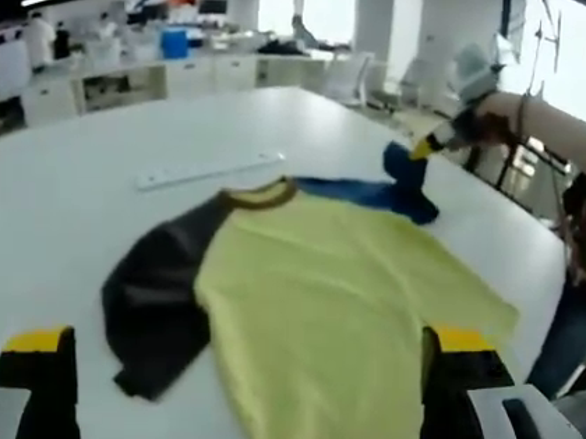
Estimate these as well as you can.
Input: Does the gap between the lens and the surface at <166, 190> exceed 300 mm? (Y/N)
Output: Y.
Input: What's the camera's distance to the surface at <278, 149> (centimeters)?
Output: 62.9 cm.
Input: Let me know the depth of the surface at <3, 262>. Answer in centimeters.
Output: 26.1 cm.
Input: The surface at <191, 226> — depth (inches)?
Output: 15.2 in.
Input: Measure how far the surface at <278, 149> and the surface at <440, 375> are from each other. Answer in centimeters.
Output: 59.4 cm.
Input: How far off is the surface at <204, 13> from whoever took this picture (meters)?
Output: 4.140 m.
